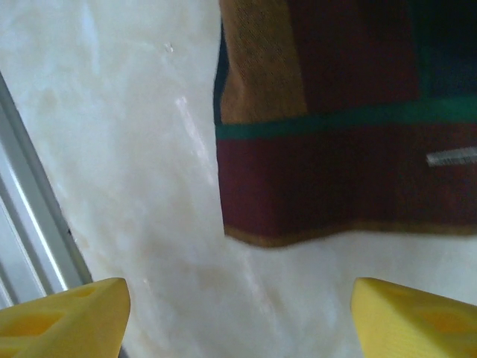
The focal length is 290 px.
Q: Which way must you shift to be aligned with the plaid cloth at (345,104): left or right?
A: right
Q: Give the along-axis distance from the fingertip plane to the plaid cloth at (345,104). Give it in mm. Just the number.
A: 29
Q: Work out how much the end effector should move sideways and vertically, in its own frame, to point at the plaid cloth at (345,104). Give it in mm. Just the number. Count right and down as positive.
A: [35, -53]
